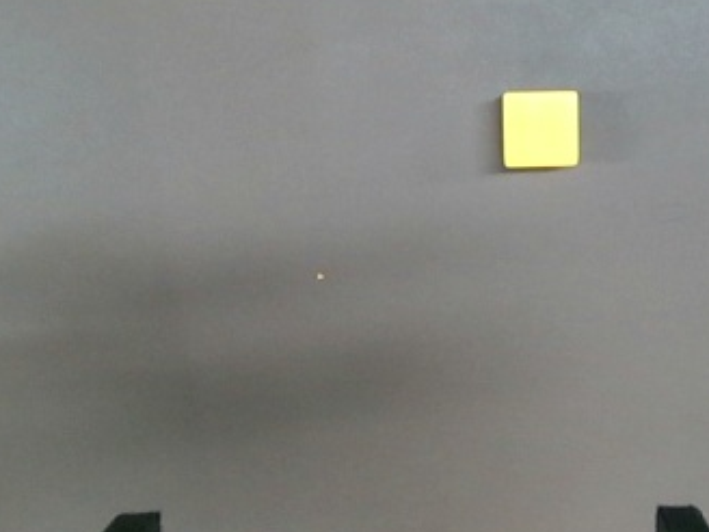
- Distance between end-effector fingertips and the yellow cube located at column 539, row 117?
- 0.42 metres
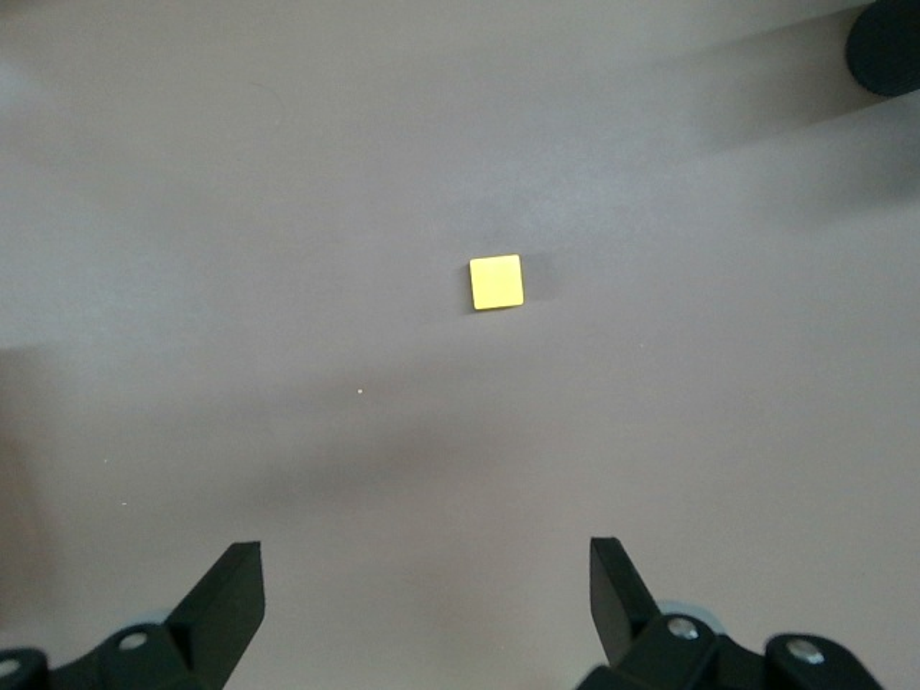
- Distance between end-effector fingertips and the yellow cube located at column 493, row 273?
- 0.42 metres
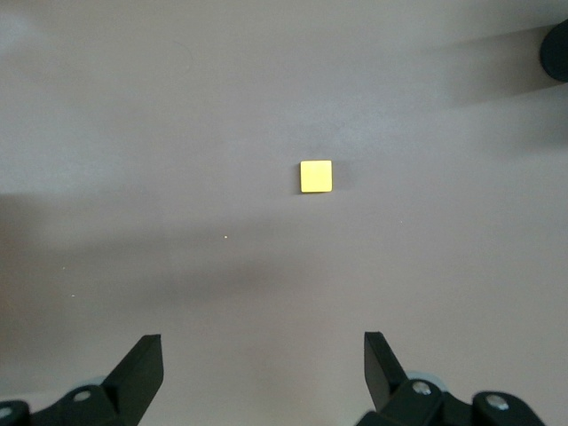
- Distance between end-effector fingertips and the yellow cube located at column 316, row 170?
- 0.42 metres
